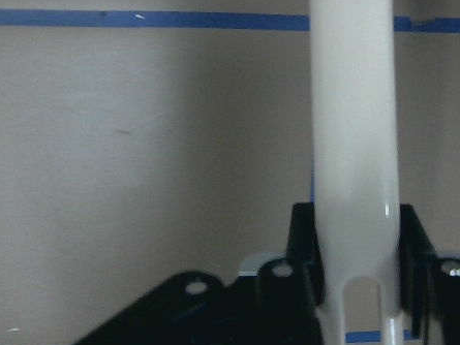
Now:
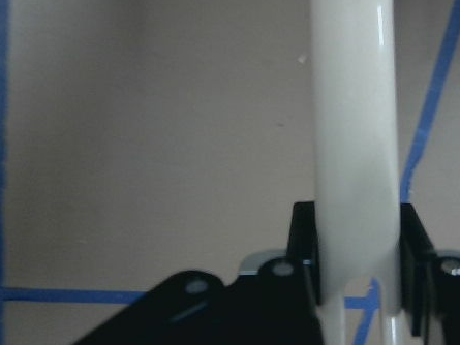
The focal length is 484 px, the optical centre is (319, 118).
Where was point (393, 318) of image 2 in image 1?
moved
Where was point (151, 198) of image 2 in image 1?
hidden
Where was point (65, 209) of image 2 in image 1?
hidden
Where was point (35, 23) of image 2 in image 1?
hidden
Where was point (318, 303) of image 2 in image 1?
moved
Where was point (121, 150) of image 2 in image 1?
hidden
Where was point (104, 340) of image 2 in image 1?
on the gripper
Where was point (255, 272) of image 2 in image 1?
on the gripper
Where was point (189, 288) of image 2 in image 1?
on the gripper
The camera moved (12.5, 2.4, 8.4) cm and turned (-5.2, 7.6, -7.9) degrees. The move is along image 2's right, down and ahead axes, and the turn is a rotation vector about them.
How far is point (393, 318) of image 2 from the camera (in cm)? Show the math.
Match in image 1: it moved, so can't triangulate
Estimated depth ≈ 13.7 cm
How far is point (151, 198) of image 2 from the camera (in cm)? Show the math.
Match in image 1: hidden, so can't triangulate
Estimated depth ≈ 29.0 cm
